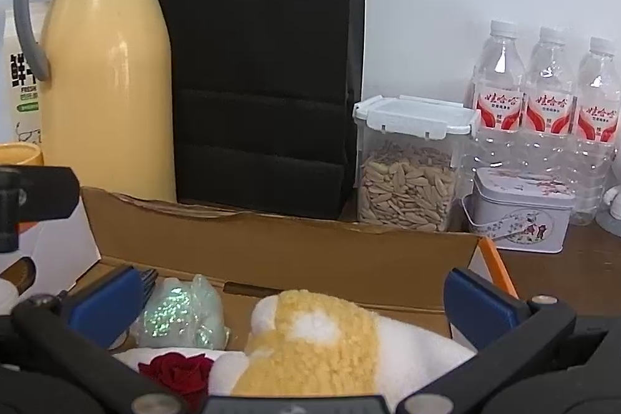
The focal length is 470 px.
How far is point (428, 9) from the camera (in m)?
0.524
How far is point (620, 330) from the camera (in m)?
0.068
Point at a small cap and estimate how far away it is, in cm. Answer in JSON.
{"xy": [500, 29], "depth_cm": 47.8}
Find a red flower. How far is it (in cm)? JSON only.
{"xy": [185, 376], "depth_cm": 19.5}
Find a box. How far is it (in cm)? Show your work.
Position in the image: (410, 142)
Endpoints: (358, 155), (460, 170)
Span in the image = √((460 - 358)² + (170 - 155)²) = 103 px
Real span ≈ 10.3 cm
Distance = focal length · real span / span in the image = 470 · 10.3 / 103 = 47.0 cm
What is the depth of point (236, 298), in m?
0.348
